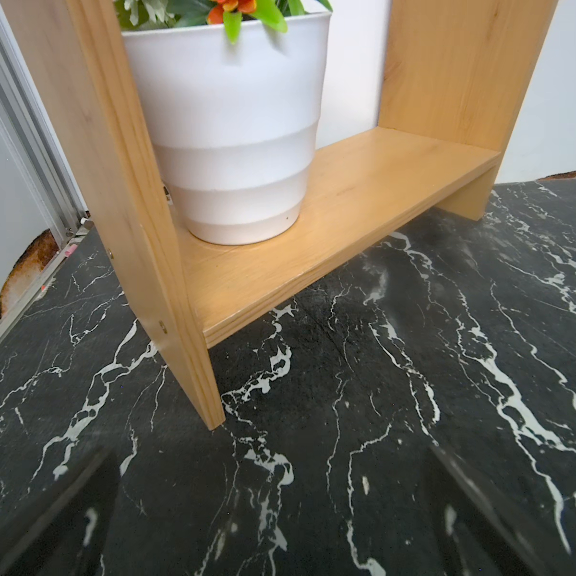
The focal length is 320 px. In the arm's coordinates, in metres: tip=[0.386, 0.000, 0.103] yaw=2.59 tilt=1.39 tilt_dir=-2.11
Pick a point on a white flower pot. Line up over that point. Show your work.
White flower pot: at (236, 149)
Where the gripper would land: (284, 565)
Error right in the picture: about -0.017 m
Error up in the picture: about 0.132 m
Picture right, in the arm's axes = (cos(yaw), sin(yaw)) = (cos(2.59), sin(2.59)) = (-0.852, 0.524)
Picture up, in the arm's axes = (-sin(yaw), cos(yaw)) = (-0.524, -0.852)
Move = error right * picture right + error up * picture up = -0.017 * (-0.852, 0.524) + 0.132 * (-0.524, -0.852) = (-0.055, -0.121) m
Goal = tip + move = (0.386, 0.000) + (-0.055, -0.121) = (0.331, -0.121) m
Distance to move = sqrt((-0.055)^2 + (-0.121)^2) = 0.133 m
Lined up to begin with (within 0.02 m)? 0.133 >= 0.02, so no
